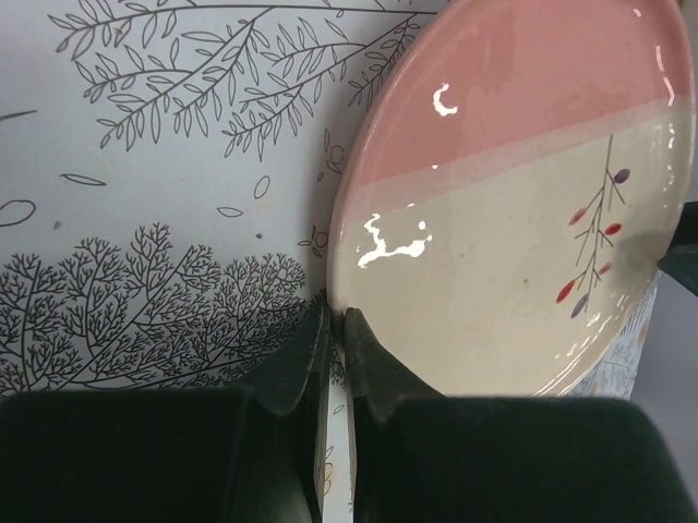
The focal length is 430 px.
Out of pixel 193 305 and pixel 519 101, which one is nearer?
pixel 193 305

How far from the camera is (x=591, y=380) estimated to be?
43.5cm

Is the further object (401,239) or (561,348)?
(561,348)

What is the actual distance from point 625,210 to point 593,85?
73 millimetres

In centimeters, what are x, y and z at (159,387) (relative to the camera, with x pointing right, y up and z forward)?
(-5.0, -3.4, 11.8)

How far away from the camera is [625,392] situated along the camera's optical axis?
0.573 meters

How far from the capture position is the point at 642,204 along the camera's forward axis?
8.61 inches

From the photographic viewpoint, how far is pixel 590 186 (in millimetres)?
200

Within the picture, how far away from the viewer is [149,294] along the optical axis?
4.33 inches

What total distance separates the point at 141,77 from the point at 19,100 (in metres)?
0.025

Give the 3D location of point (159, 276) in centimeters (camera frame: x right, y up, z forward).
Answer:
(-4.7, -0.3, 11.1)

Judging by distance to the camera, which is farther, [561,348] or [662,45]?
[561,348]

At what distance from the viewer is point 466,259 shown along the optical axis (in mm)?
176

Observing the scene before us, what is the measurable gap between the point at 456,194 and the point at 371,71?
2.15 inches

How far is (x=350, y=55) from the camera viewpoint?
0.443 feet

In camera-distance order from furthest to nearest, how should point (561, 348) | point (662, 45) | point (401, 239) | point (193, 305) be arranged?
point (561, 348), point (662, 45), point (401, 239), point (193, 305)

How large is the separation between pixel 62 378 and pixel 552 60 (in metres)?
0.193

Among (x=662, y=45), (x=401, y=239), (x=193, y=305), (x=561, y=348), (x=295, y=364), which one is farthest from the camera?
(x=561, y=348)

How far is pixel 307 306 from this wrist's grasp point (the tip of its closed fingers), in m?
0.011

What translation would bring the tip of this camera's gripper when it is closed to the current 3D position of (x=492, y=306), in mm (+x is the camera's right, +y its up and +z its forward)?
(70, -1, 44)

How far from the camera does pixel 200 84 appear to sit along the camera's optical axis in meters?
0.106

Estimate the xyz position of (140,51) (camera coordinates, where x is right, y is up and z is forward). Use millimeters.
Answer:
(-45, 48, 96)

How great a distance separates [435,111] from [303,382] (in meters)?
0.106

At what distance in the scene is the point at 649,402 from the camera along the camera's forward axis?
62.6cm

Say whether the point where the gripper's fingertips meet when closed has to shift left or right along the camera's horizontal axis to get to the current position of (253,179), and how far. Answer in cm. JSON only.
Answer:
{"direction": "left", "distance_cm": 2.4}

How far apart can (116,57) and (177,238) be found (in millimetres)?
43

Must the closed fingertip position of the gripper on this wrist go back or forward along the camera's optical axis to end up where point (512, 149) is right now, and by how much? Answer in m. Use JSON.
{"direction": "forward", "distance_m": 0.020}
